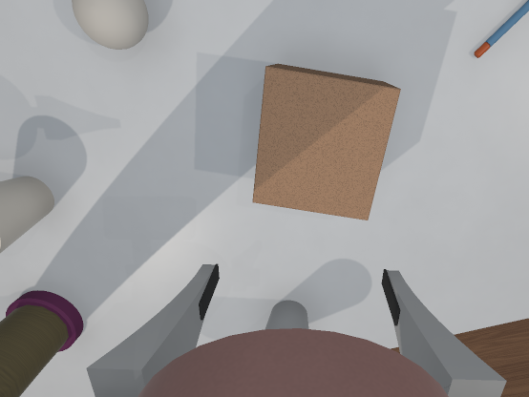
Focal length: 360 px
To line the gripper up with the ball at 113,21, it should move 152mm to the left and 102mm up.
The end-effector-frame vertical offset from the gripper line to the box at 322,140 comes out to 17mm up.
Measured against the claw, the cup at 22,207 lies left.
